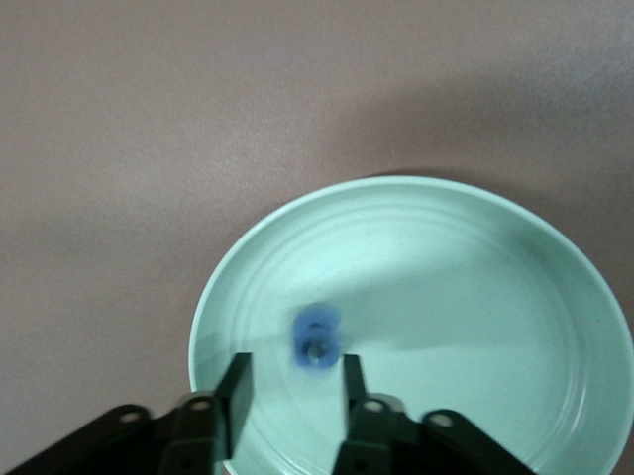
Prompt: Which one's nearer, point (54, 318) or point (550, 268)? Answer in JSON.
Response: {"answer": "point (550, 268)"}

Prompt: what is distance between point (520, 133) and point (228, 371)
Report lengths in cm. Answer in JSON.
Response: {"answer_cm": 15.8}

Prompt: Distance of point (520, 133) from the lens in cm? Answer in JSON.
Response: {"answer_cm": 16.9}

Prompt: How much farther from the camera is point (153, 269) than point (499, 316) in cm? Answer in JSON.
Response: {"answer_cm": 3.0}

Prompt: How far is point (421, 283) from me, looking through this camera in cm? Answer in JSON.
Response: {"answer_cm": 18.6}

